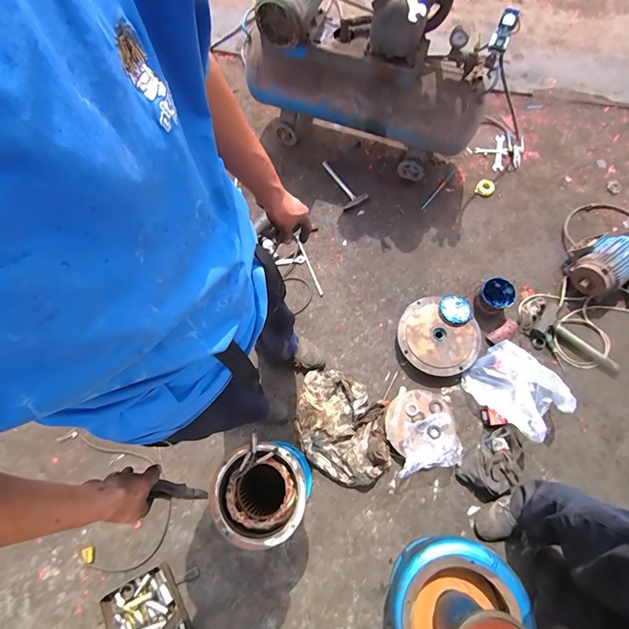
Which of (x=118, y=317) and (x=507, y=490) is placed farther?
(x=507, y=490)

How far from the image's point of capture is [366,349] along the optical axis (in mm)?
1378

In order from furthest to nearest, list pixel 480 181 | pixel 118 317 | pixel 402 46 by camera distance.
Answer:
pixel 480 181 > pixel 402 46 > pixel 118 317

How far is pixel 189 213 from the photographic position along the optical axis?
318 mm

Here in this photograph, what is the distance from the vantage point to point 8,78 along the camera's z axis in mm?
157

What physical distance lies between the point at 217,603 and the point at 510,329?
4.544 ft

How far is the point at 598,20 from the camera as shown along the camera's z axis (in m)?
1.896

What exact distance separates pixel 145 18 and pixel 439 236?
142.6cm

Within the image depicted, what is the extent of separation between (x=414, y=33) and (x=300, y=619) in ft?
6.210

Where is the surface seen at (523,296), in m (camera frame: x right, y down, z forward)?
(0.847, -0.073, 1.440)

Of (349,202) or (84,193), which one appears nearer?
(84,193)

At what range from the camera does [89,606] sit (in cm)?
112.1

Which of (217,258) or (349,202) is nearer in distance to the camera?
(217,258)

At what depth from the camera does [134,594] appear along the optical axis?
1.089 metres

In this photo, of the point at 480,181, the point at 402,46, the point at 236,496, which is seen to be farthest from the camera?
the point at 480,181

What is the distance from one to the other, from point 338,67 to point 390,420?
1.300m

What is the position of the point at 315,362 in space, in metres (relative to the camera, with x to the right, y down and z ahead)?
(0.003, 0.179, 1.327)

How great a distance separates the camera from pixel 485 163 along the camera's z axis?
160.6 cm

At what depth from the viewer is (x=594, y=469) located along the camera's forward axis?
1265 millimetres

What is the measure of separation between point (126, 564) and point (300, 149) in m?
1.735

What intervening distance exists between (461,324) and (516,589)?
784mm

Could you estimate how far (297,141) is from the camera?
5.350 feet

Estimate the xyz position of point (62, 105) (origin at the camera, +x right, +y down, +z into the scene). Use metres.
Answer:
(-0.131, -0.108, 0.184)
